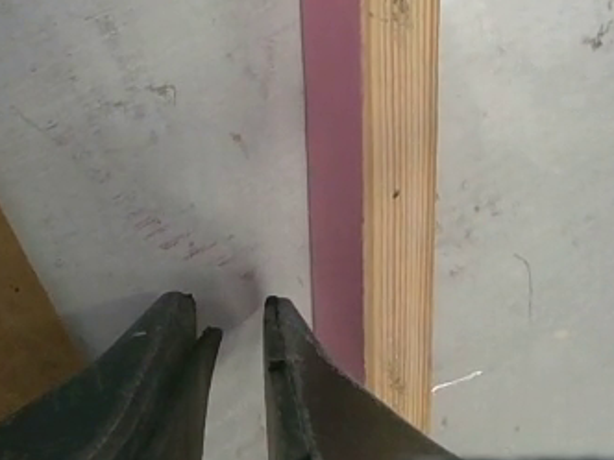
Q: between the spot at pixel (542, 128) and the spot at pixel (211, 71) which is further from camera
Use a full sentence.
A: Of the spot at pixel (542, 128) and the spot at pixel (211, 71), the one sitting further away is the spot at pixel (542, 128).
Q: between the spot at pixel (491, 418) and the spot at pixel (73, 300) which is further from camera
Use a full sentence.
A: Of the spot at pixel (491, 418) and the spot at pixel (73, 300), the one sitting further away is the spot at pixel (491, 418).
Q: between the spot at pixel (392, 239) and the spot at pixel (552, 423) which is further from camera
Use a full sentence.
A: Of the spot at pixel (392, 239) and the spot at pixel (552, 423), the one sitting further away is the spot at pixel (552, 423).
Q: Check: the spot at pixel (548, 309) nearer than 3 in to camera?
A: no
